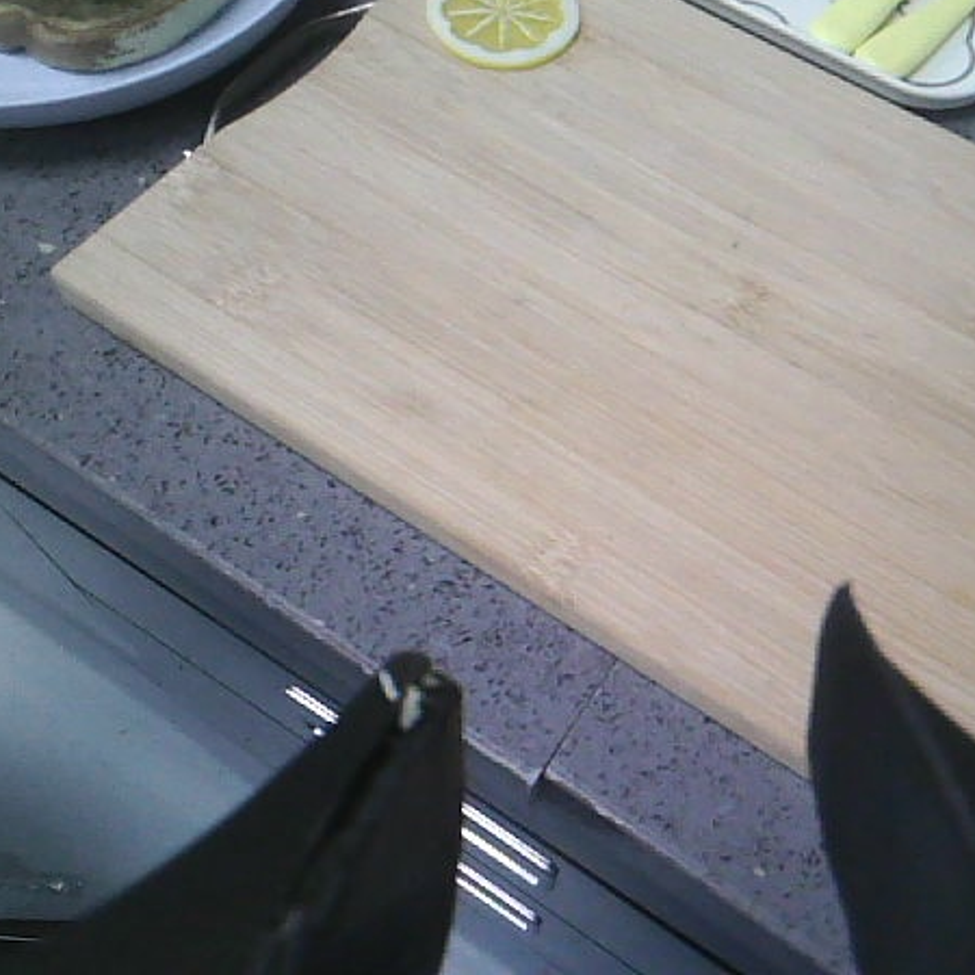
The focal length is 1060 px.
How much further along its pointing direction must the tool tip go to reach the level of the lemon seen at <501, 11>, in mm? 339 mm or so.
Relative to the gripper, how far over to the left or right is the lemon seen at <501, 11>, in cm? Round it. Something like 5 cm to the left.
